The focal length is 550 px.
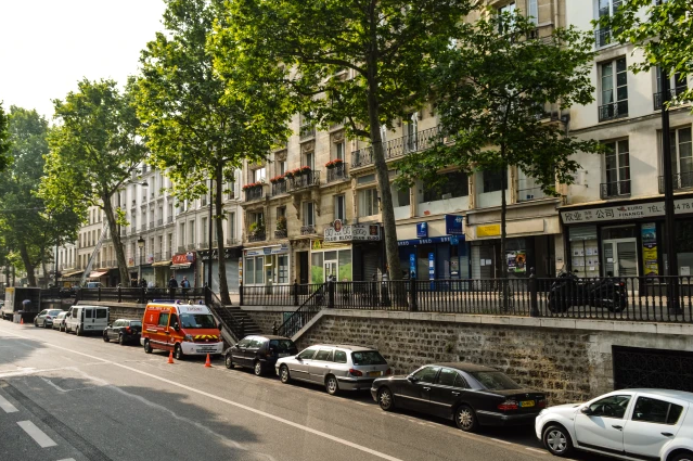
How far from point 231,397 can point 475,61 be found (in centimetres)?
1189

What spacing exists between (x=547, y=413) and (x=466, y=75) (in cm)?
1065

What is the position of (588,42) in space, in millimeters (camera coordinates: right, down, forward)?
(7136, -5546, 16908)

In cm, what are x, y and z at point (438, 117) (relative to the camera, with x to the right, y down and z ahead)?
(471, -579, 2889)

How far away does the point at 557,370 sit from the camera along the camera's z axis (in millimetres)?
13112

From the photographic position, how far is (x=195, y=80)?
28600 mm

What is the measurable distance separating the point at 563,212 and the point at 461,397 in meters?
14.5

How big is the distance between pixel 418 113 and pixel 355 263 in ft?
30.5

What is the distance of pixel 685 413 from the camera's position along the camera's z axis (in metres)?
8.46

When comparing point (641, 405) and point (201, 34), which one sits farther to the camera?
point (201, 34)

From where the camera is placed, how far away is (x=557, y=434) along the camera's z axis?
1006 cm

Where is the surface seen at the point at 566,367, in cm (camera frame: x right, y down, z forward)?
(507, 316, 1297)

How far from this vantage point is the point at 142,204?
193 ft

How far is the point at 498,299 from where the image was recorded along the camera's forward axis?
14981 mm

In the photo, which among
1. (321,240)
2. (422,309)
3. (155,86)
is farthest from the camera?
(321,240)

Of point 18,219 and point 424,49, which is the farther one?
point 18,219

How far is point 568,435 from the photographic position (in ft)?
32.3

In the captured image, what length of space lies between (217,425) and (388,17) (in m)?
17.2

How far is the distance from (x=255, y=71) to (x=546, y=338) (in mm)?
14336

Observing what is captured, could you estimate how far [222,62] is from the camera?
73.1 feet

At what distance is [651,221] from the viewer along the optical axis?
72.3ft

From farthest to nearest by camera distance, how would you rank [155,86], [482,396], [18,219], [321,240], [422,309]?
[18,219], [321,240], [155,86], [422,309], [482,396]

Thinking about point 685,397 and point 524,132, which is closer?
point 685,397
